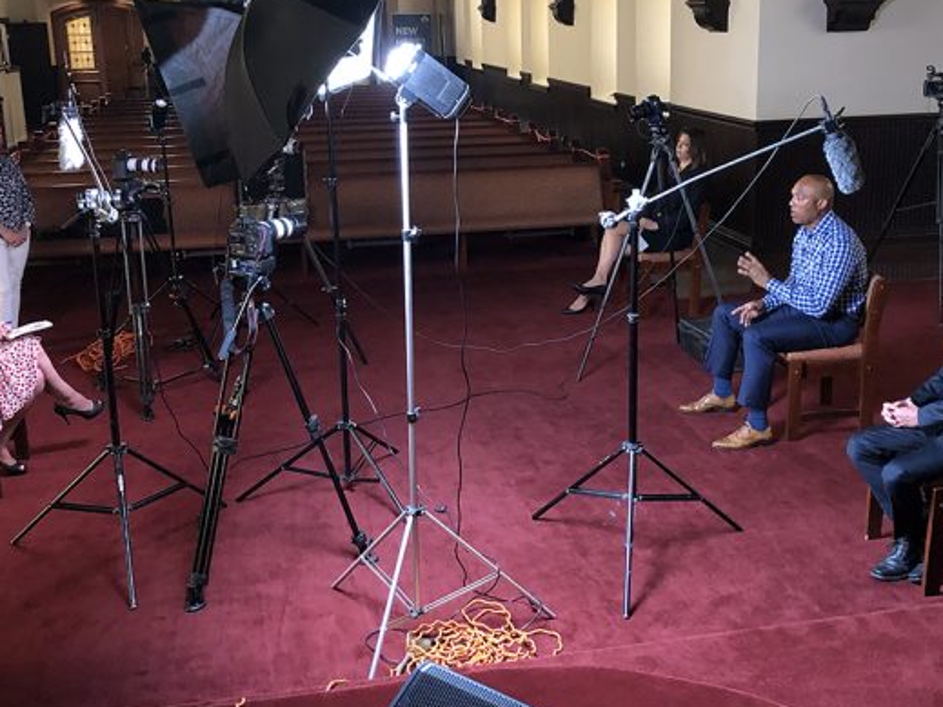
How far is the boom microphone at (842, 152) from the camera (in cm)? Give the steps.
Edges: (822, 97), (854, 193)
True span across the line of sight: about 32.1 cm
Span in the image = sqrt((854 - 822)^2 + (193 - 97)^2) = 101 px
Focal length: about 1080 px
Distance = focal length * true span / span in the image = 1080 * 32.1 / 101 = 343.2 cm
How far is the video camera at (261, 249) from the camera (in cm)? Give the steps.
Edges: (228, 231), (304, 231)
True span across the line of sight: about 23.6 cm
Span in the image = 304 - 228 = 76 px
Distance = focal length * true span / span in the image = 1080 * 23.6 / 76 = 335.4 cm
